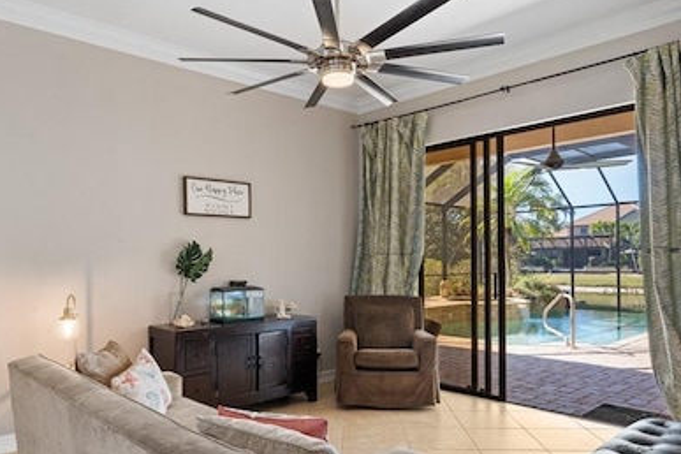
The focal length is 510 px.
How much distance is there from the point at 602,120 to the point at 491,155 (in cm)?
93

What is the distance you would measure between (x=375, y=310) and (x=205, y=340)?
5.51 feet

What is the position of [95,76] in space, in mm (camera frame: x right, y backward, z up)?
(-1848, -3881, 1119)

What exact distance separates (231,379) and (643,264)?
3240 mm

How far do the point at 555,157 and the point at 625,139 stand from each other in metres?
0.59

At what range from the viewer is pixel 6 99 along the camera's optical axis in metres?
3.45

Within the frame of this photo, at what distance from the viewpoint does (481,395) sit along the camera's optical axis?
4.65 metres

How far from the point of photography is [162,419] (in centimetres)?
154

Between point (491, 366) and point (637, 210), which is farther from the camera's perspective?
point (491, 366)

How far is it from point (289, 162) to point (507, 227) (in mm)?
2179

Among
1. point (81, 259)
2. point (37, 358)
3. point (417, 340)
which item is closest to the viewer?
point (37, 358)

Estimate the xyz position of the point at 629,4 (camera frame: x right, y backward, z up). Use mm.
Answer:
(2002, -3708, 1530)

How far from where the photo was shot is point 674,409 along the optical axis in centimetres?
336

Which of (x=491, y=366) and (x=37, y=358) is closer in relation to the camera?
(x=37, y=358)

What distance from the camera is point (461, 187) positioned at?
196 inches

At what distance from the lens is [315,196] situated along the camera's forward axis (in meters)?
5.33

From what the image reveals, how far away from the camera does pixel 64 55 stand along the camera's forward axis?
12.3ft

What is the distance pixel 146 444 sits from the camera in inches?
54.2

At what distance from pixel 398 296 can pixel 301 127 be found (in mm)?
1968

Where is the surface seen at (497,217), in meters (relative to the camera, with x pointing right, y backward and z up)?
(1.43, -4.71, 0.07)

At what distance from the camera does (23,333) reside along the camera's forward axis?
3.43 m

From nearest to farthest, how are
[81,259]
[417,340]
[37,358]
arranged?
[37,358]
[81,259]
[417,340]

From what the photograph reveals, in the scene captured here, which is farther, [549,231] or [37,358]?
[549,231]
